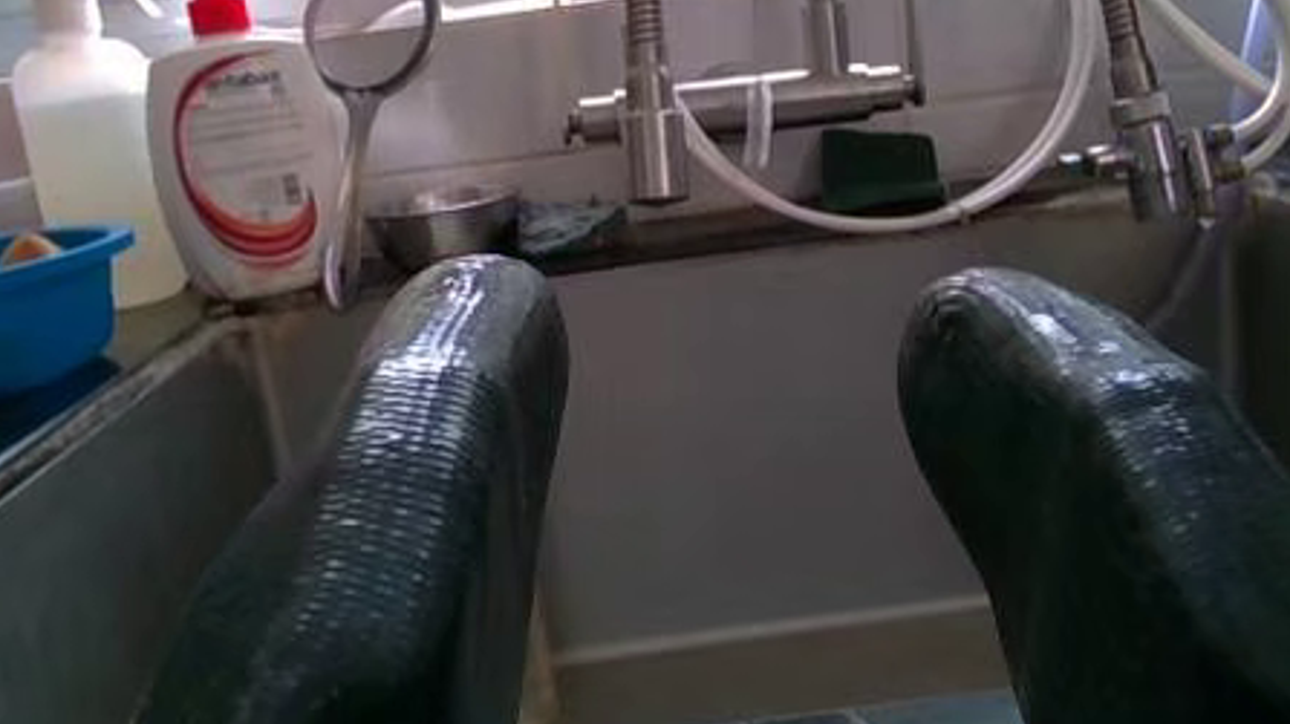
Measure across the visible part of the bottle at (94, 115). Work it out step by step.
Physical size ≈ 6.6 cm
Edges: (21, 124), (145, 110)
Apparent size = √((145 - 21)² + (124 - 110)²) = 125 px
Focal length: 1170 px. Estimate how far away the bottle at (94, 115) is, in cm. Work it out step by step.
Depth = focal length × physical size / apparent size = 1170 × 6.6 / 125 = 61.8 cm
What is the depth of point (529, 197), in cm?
63.8
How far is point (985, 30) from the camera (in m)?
0.63
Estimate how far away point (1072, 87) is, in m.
0.62
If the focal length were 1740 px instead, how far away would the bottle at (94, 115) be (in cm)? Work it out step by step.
Depth = focal length × physical size / apparent size = 1740 × 6.6 / 125 = 91.9 cm
